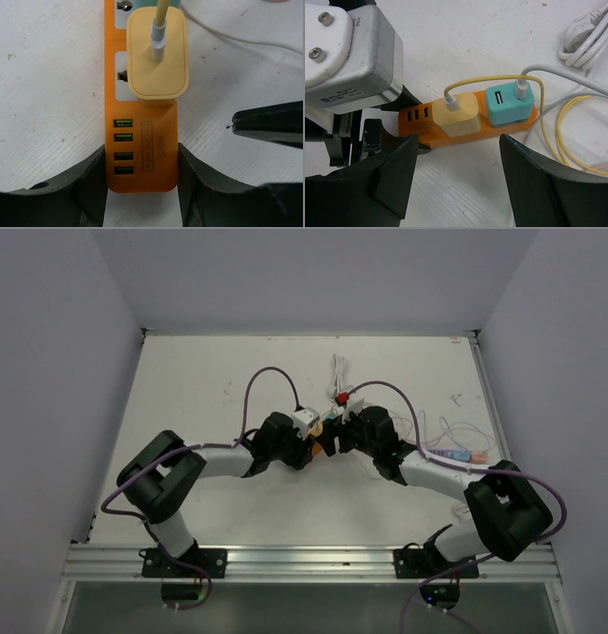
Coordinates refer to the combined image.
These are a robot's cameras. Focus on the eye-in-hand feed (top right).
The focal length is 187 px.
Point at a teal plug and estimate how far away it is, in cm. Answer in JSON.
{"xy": [508, 106], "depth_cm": 16.4}
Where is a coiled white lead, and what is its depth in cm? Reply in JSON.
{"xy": [584, 38], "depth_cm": 20.8}
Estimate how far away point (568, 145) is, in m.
0.213
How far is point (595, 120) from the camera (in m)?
0.213
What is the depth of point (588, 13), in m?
0.217
